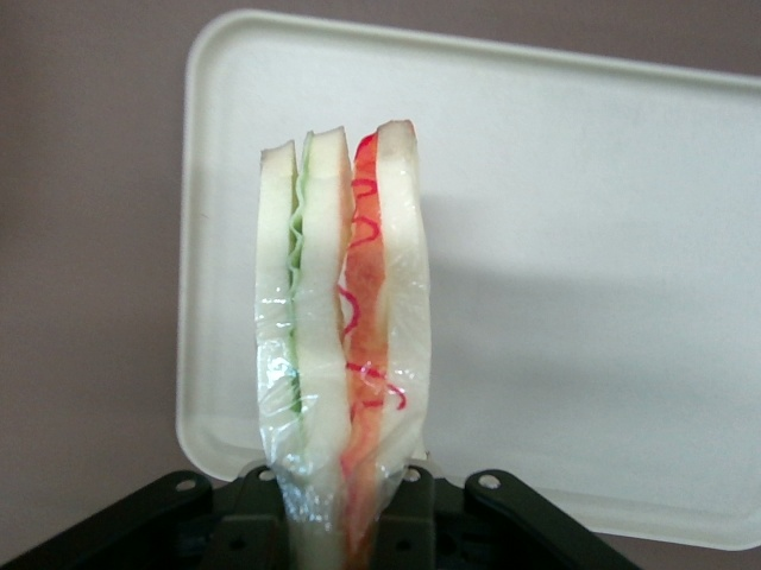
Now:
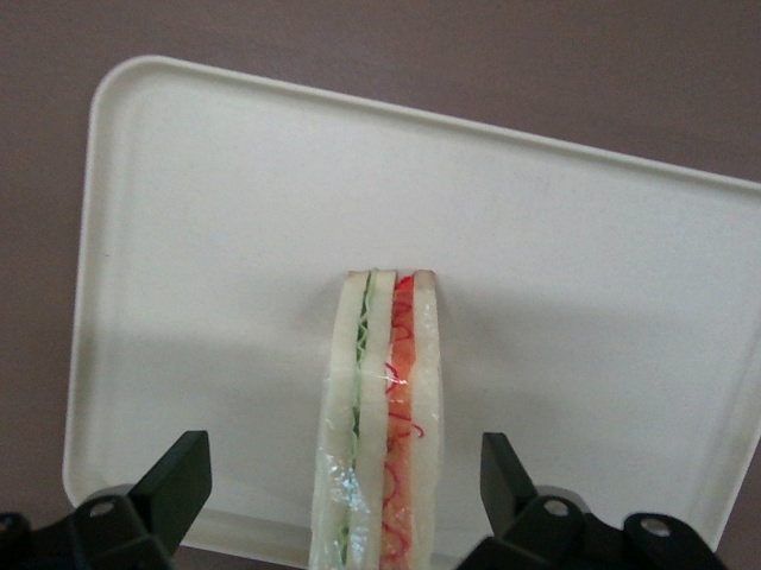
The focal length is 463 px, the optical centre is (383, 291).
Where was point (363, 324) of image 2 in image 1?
moved
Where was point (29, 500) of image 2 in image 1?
[147, 455]
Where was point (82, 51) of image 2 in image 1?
[173, 15]
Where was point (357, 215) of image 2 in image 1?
[448, 159]
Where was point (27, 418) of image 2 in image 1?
[140, 379]
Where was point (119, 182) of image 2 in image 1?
[215, 142]
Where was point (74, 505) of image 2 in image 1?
[190, 457]
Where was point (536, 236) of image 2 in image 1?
[628, 167]
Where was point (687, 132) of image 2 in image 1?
out of view
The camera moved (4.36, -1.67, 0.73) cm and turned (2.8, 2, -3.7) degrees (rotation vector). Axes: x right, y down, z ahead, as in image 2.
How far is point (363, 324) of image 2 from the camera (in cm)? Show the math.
In image 1: it moved, so can't triangulate
Depth by eye ≈ 19.5 cm
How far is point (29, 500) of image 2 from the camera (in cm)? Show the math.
In image 1: (147, 455)
Lens distortion: small
Without the rotation = (147, 455) rotated by (-2.8, -2, 3.7) degrees = (110, 468)
Disparity in x = 110 − 29 = 81 px
Pixels from centre = 110 − 383 = -273 px
Depth = (focal length × move right − pixels from centre × move ahead) ÷ disparity = (463 × 4.36 − (-273) × 0.73) ÷ 81 = (2018.68 − (-199.29)) ÷ 81 = 2217.97 ÷ 81 = 27.4 cm
